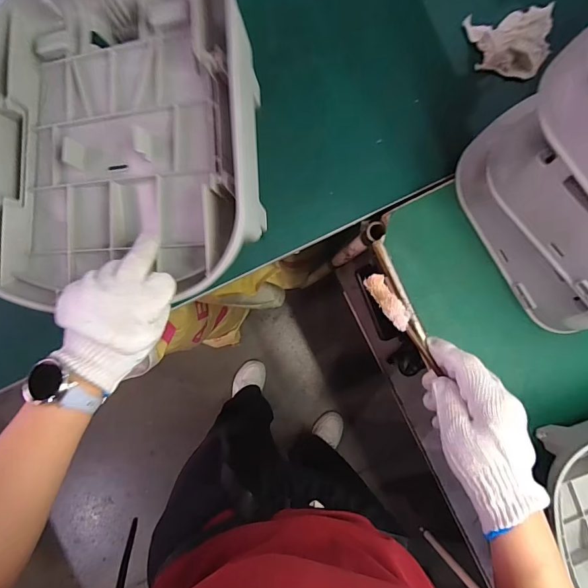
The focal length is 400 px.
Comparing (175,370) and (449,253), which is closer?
(449,253)

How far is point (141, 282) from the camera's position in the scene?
1.111 ft

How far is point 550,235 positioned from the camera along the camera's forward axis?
0.501 meters

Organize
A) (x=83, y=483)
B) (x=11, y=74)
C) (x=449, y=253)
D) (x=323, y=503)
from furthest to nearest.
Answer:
1. (x=83, y=483)
2. (x=449, y=253)
3. (x=11, y=74)
4. (x=323, y=503)

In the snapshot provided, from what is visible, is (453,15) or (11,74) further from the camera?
(453,15)

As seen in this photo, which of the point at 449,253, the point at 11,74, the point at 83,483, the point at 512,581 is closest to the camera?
the point at 512,581

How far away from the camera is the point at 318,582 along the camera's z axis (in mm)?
202

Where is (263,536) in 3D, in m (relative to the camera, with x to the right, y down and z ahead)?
(-0.027, 0.207, 0.310)

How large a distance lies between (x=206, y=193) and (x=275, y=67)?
35.5cm

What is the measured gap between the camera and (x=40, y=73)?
0.458 m

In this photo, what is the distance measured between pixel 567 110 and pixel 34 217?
56.3 centimetres

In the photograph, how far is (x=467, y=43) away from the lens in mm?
651

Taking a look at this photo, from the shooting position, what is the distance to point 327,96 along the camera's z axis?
63.4cm

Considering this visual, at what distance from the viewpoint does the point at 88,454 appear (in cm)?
113.0

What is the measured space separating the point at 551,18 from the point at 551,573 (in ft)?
2.398

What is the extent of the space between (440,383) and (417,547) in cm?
118.9

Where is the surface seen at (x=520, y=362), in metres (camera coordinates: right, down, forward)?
(0.332, 0.107, 0.605)

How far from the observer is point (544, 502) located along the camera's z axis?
0.321 m

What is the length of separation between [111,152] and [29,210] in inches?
4.89

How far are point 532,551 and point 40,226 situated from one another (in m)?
0.575

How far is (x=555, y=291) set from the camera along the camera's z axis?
1.877 feet

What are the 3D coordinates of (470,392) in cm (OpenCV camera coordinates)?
(15.0, 8.8, 34.6)

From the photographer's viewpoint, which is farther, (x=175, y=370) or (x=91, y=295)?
(x=175, y=370)
